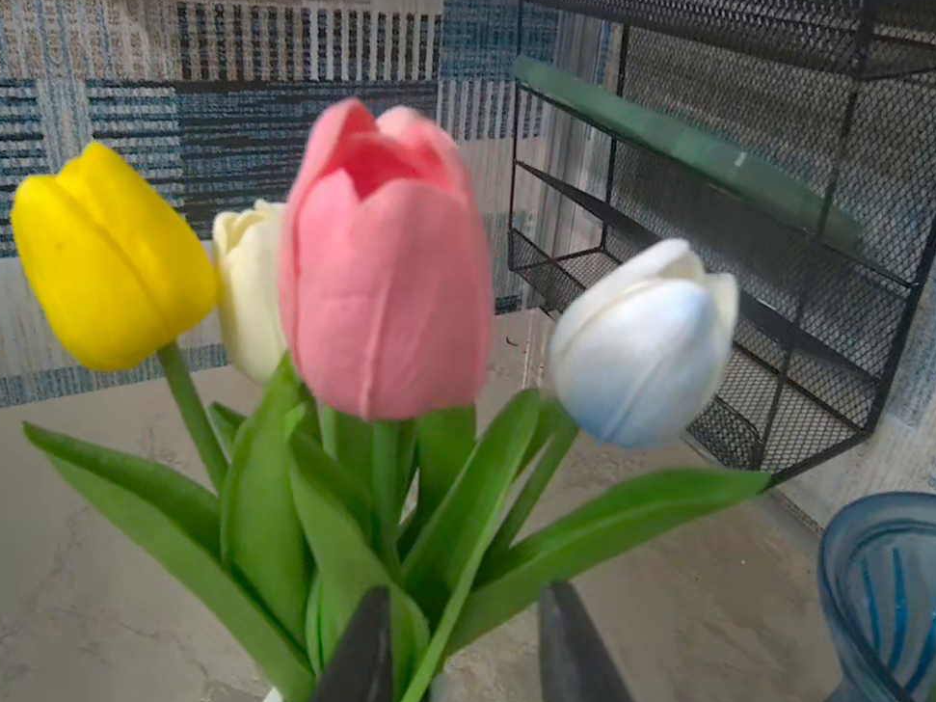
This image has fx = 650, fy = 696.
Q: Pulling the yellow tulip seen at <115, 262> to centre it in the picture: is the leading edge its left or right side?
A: right
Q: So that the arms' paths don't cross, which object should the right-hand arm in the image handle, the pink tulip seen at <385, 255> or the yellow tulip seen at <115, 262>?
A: the pink tulip
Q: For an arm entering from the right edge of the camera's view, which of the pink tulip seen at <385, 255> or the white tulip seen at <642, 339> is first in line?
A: the white tulip
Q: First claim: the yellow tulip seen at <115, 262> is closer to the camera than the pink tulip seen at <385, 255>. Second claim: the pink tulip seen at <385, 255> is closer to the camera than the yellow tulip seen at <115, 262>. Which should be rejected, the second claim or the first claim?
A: the first claim
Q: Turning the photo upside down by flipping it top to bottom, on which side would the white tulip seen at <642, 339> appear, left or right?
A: right
